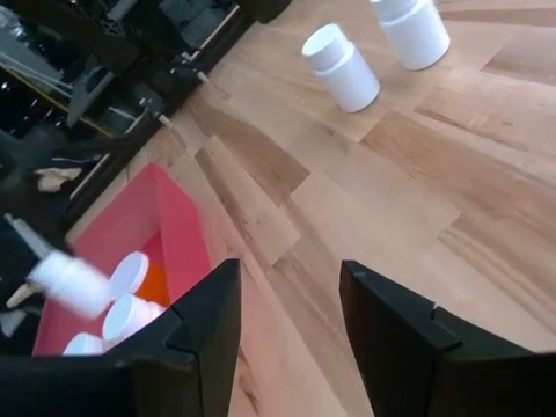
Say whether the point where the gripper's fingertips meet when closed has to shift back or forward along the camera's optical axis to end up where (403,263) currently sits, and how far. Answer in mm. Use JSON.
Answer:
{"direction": "forward", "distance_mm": 128}

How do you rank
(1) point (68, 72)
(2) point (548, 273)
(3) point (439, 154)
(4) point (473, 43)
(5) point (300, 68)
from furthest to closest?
(1) point (68, 72) → (5) point (300, 68) → (4) point (473, 43) → (3) point (439, 154) → (2) point (548, 273)

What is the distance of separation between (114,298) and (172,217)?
0.091m

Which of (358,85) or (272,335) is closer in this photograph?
(272,335)

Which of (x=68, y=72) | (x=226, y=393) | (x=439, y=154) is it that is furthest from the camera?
(x=68, y=72)

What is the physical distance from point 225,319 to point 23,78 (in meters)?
3.813

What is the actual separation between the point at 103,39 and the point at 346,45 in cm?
44.4

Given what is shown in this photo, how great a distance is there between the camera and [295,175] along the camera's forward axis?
0.357 meters

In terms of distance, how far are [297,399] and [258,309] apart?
7.7 centimetres

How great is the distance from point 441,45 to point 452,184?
136 millimetres

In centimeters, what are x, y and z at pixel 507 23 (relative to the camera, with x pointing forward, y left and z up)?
(29.1, -17.5, 14.1)

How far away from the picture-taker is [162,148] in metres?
0.639

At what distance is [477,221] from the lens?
222 millimetres

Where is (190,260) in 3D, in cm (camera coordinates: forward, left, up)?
(32.7, 7.8, -4.6)

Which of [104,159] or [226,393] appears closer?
[226,393]

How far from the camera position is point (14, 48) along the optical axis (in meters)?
2.959

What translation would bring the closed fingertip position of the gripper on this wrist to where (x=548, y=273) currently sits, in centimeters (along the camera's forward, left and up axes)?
(7.6, -12.6, -1.3)

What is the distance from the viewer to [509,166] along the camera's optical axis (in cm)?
22.8

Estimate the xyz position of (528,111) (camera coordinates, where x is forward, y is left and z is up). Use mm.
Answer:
(240, -157, 61)

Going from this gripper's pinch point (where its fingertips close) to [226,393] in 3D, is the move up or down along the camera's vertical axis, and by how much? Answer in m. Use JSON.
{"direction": "down", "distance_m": 0.023}

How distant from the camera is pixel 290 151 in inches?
15.20

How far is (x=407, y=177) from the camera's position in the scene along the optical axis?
0.272 m

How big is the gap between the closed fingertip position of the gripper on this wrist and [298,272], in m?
0.181

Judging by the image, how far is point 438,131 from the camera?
0.276 m

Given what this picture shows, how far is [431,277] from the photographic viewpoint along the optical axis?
8.72 inches

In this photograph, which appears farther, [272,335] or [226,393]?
[272,335]

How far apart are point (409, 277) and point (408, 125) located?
13.0 cm
